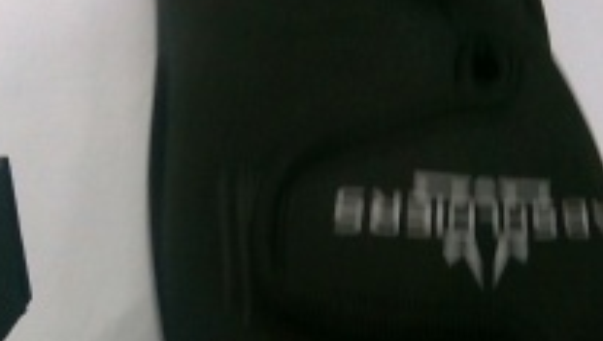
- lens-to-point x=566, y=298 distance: 0.095 m.
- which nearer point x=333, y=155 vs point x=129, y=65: Point x=333, y=155.
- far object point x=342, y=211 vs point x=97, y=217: Point x=97, y=217.
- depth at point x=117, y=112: 0.152 m.
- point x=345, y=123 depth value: 0.108 m.
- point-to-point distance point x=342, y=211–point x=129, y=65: 0.082 m.
